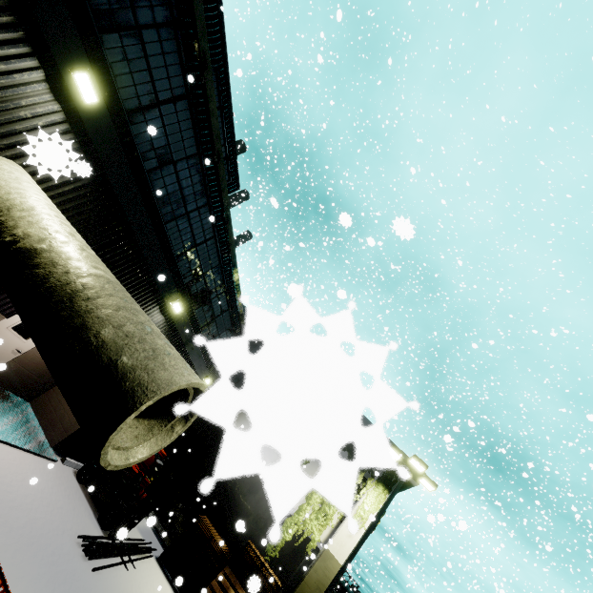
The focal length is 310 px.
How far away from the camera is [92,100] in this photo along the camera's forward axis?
521 cm

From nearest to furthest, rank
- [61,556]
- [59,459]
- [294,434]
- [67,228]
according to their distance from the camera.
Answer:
[294,434], [67,228], [61,556], [59,459]

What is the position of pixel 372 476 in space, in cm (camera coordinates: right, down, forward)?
(387, 923, 1564)

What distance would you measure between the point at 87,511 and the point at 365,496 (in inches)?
468

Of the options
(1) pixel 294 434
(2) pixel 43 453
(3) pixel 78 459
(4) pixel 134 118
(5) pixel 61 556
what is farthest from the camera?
(3) pixel 78 459

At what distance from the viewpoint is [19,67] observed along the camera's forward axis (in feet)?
14.8

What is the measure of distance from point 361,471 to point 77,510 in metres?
12.3

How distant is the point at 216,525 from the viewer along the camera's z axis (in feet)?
57.7

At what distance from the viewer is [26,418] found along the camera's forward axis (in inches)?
376

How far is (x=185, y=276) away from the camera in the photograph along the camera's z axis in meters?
9.73

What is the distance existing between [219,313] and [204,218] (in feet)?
14.9

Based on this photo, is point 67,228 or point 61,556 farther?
point 61,556

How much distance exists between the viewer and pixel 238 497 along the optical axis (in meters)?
18.5

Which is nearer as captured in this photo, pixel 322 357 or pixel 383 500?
pixel 322 357

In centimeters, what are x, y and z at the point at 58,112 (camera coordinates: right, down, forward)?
(-401, -310, 513)

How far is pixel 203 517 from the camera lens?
1301 centimetres

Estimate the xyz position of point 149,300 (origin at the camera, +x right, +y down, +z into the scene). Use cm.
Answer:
(-438, 14, 905)

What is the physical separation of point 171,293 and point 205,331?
3259 mm

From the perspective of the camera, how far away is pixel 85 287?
10.8 ft

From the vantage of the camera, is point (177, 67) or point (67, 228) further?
point (177, 67)

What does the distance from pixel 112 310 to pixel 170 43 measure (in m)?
5.65

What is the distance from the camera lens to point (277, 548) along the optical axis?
548 inches

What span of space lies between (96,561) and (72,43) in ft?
37.5
